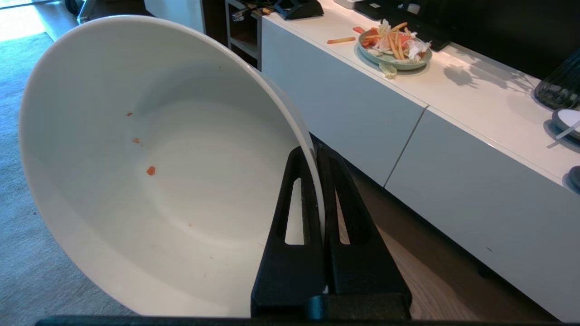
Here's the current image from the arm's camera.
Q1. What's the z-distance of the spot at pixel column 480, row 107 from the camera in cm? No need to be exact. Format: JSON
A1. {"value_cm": 67}

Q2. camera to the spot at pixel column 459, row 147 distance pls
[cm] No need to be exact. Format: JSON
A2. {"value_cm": 64}

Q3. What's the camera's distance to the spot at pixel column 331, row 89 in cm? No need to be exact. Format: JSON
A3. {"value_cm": 84}

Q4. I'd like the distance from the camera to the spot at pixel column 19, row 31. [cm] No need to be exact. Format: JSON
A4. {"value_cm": 154}

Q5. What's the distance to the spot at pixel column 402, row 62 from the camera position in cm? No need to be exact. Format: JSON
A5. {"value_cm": 73}

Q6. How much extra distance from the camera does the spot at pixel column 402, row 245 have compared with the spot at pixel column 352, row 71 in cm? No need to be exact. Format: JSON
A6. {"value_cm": 14}

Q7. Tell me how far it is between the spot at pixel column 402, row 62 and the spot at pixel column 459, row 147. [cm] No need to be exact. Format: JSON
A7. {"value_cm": 26}

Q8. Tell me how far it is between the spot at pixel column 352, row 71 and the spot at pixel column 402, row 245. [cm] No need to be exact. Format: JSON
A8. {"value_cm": 54}

